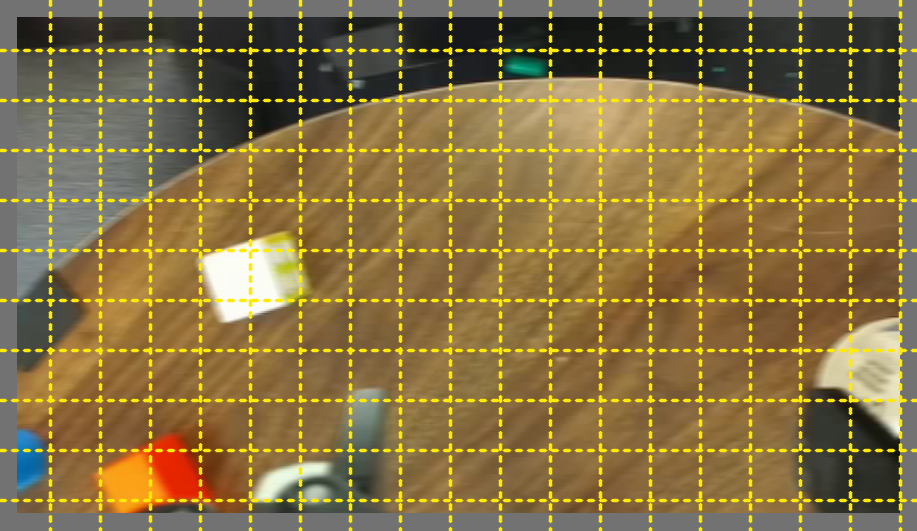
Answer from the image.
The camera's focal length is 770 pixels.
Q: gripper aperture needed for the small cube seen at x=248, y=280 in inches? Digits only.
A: 1.6
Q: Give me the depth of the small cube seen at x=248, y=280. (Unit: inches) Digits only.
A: 12.8
